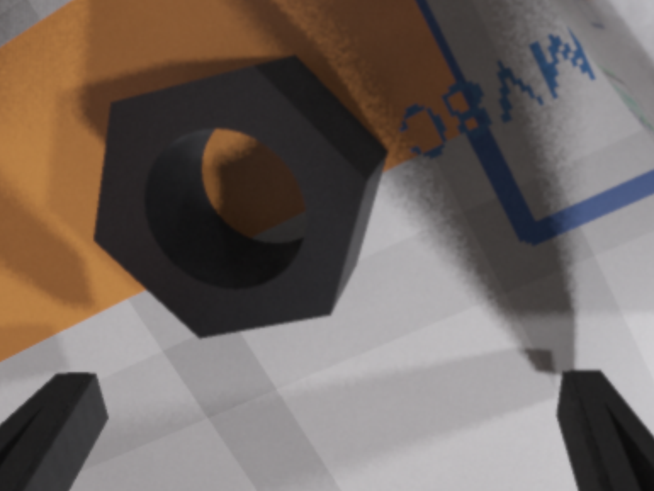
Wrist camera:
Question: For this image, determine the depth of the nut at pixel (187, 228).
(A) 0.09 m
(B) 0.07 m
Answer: A

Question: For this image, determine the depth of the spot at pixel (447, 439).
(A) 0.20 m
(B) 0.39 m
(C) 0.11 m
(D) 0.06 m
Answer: C

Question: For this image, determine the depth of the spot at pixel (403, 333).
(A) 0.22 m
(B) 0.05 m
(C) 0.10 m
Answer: C

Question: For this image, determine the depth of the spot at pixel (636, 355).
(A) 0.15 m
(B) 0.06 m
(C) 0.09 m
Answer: C

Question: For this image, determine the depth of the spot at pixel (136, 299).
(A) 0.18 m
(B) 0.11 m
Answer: B

